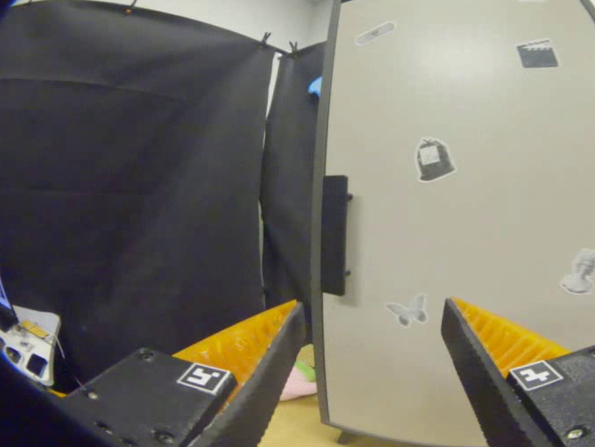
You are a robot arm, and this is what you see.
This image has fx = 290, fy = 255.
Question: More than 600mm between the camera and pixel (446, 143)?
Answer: no

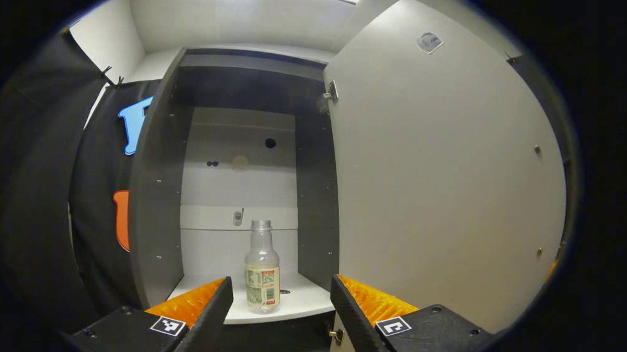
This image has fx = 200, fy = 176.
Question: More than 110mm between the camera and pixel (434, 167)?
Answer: yes

